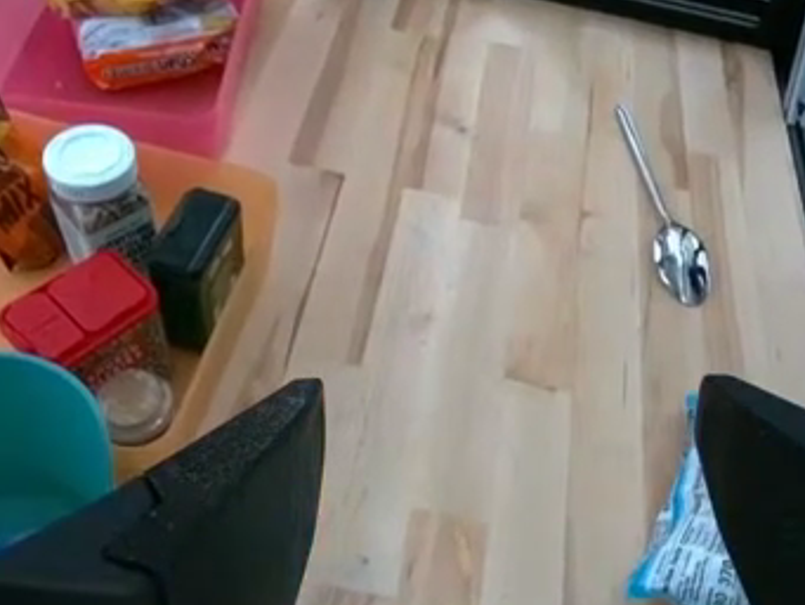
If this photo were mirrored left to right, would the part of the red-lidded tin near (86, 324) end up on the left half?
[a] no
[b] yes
[a]

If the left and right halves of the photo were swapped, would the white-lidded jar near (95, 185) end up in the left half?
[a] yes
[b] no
[b]

